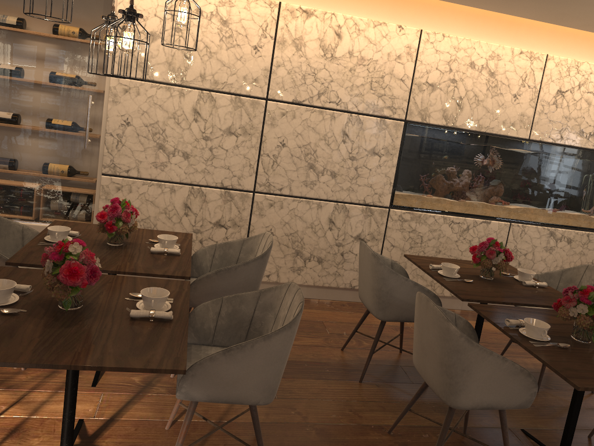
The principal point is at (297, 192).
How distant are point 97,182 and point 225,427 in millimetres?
2361

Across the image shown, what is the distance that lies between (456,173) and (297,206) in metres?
1.52

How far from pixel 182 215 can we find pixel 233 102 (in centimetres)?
103

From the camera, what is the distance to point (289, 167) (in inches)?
174

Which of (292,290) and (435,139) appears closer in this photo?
(292,290)

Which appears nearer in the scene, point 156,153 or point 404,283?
point 404,283

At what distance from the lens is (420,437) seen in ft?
9.26

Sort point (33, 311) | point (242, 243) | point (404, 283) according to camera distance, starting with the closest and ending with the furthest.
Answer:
point (33, 311) < point (404, 283) < point (242, 243)

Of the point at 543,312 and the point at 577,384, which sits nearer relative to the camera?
the point at 577,384

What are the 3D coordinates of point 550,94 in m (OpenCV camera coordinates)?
(2.34, -0.91, 4.75)

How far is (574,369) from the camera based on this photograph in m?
2.27

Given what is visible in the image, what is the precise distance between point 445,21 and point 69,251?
3697 millimetres

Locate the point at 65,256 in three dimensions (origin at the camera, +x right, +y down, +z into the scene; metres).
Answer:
(-0.92, 0.25, 2.04)

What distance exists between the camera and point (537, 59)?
15.3 ft

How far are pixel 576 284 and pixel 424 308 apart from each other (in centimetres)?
207

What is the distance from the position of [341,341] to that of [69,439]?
2149mm

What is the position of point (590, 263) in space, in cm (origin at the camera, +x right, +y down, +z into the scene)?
(296, 71, 517)

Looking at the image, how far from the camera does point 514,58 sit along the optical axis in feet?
15.2

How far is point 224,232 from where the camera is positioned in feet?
14.5

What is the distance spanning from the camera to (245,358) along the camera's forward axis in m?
2.05

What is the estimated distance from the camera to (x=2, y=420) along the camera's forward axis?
96.4 inches

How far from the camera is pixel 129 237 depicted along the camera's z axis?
128 inches

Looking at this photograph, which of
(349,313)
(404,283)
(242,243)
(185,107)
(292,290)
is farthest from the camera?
(349,313)
